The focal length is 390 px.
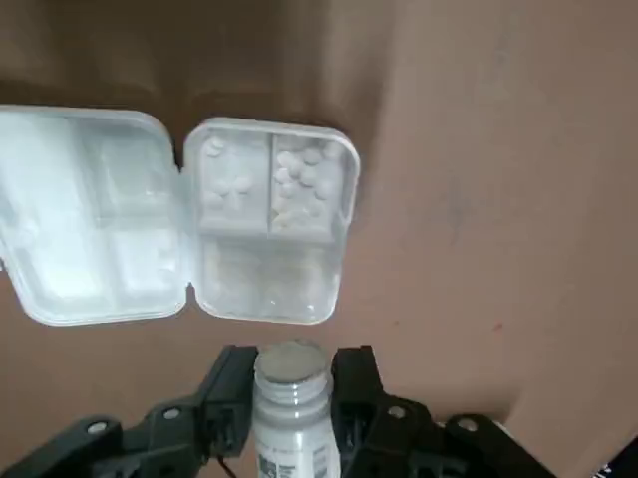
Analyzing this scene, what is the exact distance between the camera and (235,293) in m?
0.207

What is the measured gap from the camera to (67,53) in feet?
0.486

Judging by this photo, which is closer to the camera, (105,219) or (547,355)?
(105,219)

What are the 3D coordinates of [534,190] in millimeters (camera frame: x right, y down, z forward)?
(117, -29, 211)

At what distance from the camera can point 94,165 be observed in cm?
15.9

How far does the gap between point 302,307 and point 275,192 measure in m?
0.068

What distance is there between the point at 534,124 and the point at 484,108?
0.030m

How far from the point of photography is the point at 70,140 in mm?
150

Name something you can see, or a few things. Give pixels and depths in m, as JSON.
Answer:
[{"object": "small white medicine bottle", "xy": [290, 408], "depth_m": 0.115}, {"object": "open medicine box", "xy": [270, 234], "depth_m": 0.187}]

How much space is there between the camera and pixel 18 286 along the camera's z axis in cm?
17.6

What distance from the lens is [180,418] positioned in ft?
0.322

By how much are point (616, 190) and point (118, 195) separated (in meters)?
0.263

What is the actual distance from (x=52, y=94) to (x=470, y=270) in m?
0.233

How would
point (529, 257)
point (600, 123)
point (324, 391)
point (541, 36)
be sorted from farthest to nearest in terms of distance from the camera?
1. point (529, 257)
2. point (600, 123)
3. point (541, 36)
4. point (324, 391)

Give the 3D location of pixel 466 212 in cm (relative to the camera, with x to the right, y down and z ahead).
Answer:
(8.0, -1.7, 21.5)

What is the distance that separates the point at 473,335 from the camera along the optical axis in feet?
0.914

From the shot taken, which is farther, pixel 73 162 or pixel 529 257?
pixel 529 257

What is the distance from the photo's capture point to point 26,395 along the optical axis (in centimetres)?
26.0
